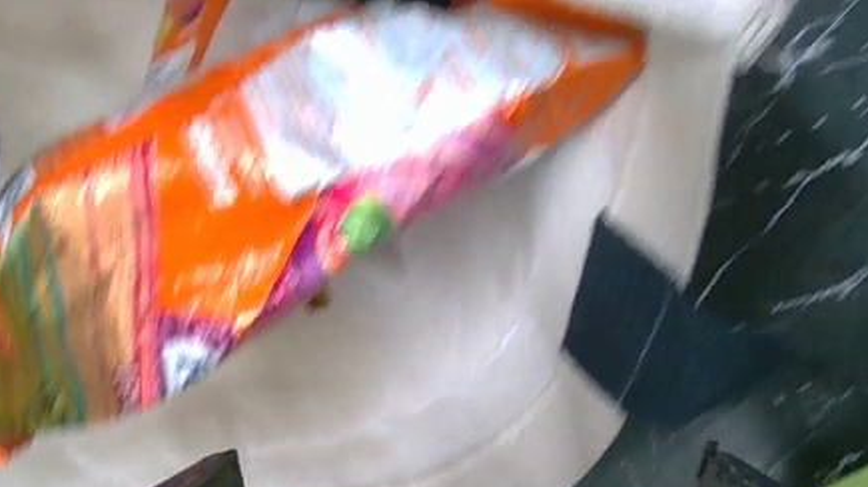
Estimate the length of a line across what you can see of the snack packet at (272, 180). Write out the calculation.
True size ~ 4.7 cm
Edge pixels: (204, 73), (332, 272)
Size in the image = sqrt((332 - 204)**2 + (272 - 73)**2) = 237 px
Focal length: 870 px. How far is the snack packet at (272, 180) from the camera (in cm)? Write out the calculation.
Depth = focal length * true size / size in the image = 870 * 4.7 / 237 = 17.3 cm
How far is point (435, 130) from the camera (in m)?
0.16
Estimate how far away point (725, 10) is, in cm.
13.4
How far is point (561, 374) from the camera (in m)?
0.21
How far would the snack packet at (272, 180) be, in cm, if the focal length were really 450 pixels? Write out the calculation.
Depth = focal length * true size / size in the image = 450 * 4.7 / 237 = 8.9 cm
